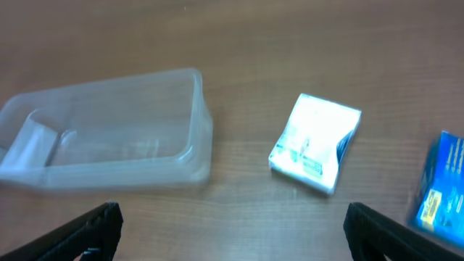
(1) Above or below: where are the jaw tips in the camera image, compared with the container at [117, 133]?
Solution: Below.
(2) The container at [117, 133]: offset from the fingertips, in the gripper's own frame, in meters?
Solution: 0.203 meters left, 0.108 meters down, 0.304 meters forward.
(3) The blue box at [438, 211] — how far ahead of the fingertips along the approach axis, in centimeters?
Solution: 10.8 centimeters.
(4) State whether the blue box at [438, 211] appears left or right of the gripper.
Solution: Right.
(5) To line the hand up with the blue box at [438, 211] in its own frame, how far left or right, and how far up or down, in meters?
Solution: 0.208 meters right, 0.100 meters down.
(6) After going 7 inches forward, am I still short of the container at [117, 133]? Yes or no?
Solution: Yes.
